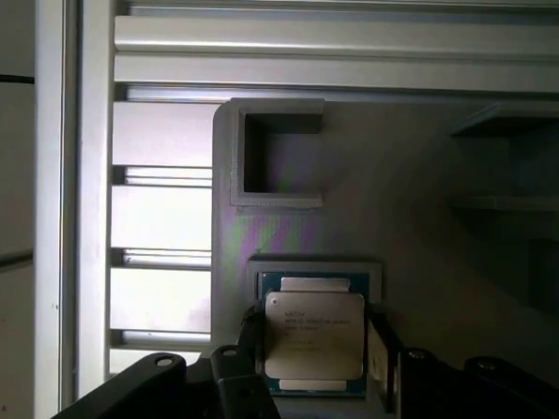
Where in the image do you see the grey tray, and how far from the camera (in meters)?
[416, 200], 0.166 meters

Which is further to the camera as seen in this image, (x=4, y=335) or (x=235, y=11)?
(x=4, y=335)

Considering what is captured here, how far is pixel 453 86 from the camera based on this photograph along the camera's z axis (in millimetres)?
171

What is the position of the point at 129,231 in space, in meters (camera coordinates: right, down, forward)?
(-0.072, 0.011, 0.178)

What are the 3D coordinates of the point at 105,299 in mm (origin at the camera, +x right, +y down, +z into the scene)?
(-84, 44, 180)

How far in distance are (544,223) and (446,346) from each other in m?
0.071

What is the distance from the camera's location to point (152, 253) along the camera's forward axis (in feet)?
0.589

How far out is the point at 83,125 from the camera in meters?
0.178

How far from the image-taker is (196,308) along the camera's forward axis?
178 millimetres

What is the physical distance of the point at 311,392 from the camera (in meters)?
0.158

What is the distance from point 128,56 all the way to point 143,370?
0.144m

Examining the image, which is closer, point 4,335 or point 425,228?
point 425,228

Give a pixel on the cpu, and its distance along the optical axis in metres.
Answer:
(313,336), 0.156 metres

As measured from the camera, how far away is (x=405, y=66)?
17.2 cm

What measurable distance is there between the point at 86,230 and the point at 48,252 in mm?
21

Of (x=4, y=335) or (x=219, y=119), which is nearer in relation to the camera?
(x=219, y=119)

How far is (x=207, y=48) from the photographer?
0.175m

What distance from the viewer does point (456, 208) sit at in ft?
0.540

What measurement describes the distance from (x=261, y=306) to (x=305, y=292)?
2.0 centimetres
